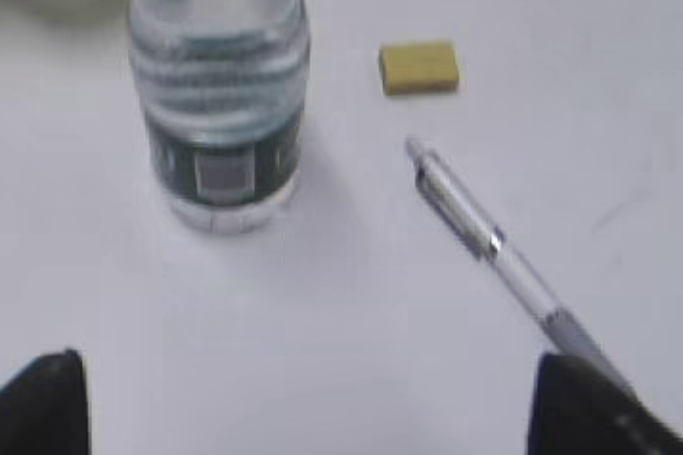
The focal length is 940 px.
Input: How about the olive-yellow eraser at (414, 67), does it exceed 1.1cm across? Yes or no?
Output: yes
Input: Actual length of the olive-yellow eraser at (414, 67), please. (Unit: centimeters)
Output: Maybe 3.2cm.
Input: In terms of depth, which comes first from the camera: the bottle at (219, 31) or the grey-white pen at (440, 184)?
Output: Should be the bottle.
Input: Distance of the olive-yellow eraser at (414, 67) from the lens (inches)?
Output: Roughly 16.0in from the viewpoint.
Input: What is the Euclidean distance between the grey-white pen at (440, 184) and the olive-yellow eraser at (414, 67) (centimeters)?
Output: Around 5.5cm, point to point.
